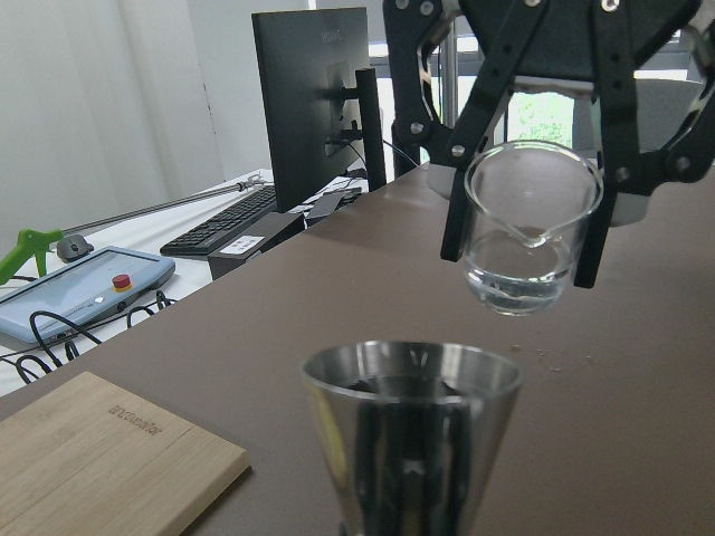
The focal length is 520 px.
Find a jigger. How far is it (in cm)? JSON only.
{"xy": [410, 415], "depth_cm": 9.0}
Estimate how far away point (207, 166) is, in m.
2.390
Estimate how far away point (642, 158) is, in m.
0.168
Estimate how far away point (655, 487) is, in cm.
37.5
